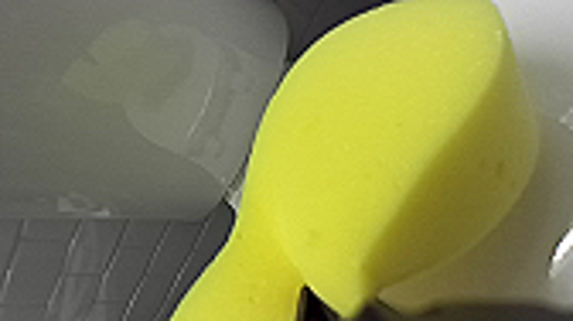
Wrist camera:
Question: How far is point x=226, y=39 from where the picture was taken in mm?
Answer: 319 mm

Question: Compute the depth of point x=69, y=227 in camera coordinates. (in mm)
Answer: 516 mm

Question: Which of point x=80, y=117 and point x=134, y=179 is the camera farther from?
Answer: Point x=134, y=179

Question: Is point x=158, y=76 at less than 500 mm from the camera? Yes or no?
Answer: Yes

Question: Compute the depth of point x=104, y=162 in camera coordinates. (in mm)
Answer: 321 mm

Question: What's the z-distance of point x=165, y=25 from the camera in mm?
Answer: 283 mm

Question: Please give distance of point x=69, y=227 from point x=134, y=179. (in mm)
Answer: 274 mm

